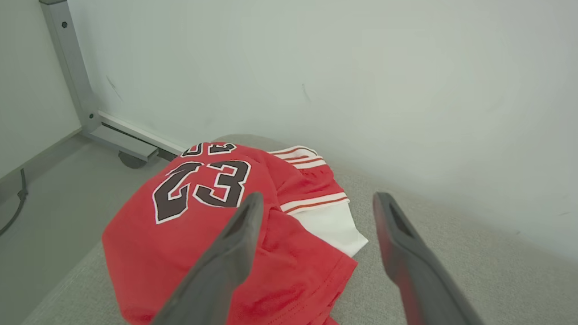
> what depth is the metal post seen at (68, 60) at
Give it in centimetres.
That's 58.4 cm.
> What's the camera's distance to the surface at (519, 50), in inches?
I'd say 14.0 in.
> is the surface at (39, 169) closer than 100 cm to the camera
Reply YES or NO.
YES.
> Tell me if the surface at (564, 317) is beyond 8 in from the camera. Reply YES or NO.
YES.
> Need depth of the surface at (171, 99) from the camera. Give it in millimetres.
Depth: 640 mm.
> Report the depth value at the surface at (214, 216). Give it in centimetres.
Approximately 22.9 cm.
